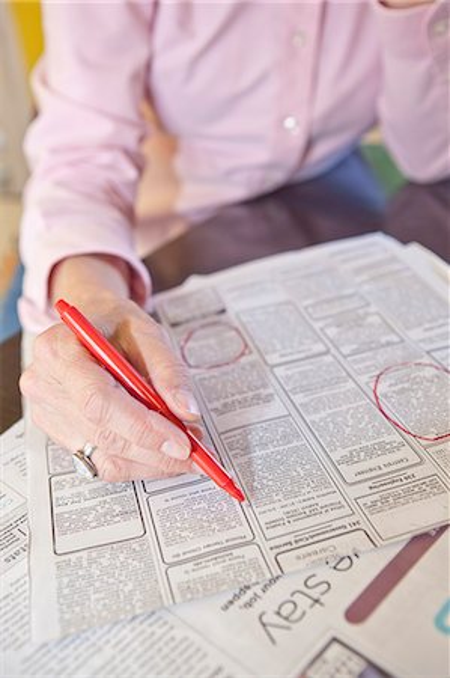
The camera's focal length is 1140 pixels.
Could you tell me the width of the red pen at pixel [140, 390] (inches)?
0.4 inches
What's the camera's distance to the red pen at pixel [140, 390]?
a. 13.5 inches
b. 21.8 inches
b
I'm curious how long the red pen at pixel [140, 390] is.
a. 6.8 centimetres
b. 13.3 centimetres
b
